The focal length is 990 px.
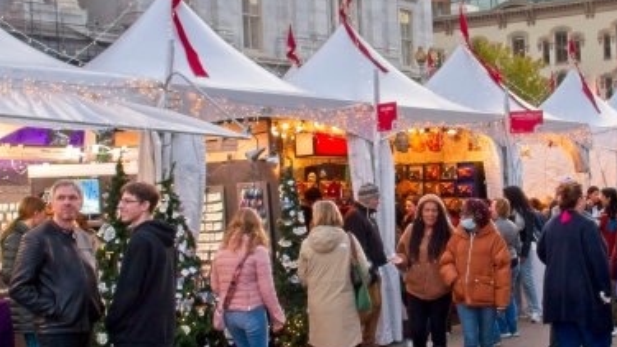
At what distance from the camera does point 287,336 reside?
435 inches

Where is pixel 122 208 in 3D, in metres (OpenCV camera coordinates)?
(-1.26, 0.24, 7.03)

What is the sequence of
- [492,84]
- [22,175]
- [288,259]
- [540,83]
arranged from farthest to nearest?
[540,83]
[492,84]
[22,175]
[288,259]

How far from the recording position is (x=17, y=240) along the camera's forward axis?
9.72 meters

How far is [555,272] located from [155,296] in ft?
12.1

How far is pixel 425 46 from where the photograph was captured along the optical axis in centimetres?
5159

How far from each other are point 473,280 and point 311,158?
482 inches

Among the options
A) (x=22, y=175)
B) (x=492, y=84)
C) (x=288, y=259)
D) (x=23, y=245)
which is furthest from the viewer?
(x=492, y=84)

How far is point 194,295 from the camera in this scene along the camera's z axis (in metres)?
10.1

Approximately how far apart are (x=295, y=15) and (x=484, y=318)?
35.9 m

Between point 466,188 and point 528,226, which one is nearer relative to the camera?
point 528,226

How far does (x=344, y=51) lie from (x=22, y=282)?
30.3 feet

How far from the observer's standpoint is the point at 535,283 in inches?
547

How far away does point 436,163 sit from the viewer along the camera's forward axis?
69.7 feet

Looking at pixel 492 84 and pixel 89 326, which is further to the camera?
pixel 492 84

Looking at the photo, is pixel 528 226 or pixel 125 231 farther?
pixel 528 226

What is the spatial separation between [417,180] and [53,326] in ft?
50.3

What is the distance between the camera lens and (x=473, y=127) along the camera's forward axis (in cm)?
1576

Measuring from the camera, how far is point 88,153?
48.5ft

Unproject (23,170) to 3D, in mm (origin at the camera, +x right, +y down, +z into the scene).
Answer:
(-3924, -47, 14438)

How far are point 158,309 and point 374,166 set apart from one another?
6.79 meters

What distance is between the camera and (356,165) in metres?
13.2

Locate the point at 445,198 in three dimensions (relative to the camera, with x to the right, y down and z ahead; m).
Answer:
(2.86, 0.52, 20.57)
